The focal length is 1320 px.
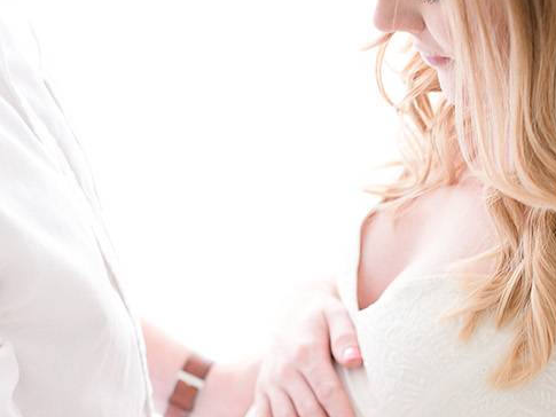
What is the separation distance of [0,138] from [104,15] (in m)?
0.73

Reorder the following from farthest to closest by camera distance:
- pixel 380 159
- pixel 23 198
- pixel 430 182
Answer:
pixel 380 159
pixel 430 182
pixel 23 198

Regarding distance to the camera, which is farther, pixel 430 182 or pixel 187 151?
pixel 187 151

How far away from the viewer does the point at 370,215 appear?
1449mm

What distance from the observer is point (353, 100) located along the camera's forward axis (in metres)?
1.81

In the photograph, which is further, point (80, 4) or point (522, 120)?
point (80, 4)

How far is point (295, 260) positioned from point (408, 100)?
1.52 feet

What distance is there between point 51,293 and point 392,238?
0.51 m

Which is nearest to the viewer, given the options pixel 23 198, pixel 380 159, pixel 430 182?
pixel 23 198

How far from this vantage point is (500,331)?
1.18m

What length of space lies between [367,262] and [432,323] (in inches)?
8.0

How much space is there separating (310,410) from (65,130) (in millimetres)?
381

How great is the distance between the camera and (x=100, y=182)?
1.73 m

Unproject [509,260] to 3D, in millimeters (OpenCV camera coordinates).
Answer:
(210, 48, 1200)

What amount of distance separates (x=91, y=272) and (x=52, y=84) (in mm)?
269

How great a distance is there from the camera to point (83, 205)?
1.08 meters

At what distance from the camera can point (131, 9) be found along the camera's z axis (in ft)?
5.59

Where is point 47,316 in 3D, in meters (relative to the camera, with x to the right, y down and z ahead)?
(-0.18, 0.08, 1.00)

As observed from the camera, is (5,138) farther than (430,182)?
No

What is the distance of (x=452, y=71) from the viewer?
4.00 ft

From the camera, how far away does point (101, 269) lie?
41.8 inches

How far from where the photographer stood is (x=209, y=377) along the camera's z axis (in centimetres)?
155

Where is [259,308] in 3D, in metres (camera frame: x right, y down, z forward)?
(-0.03, 0.14, 1.88)
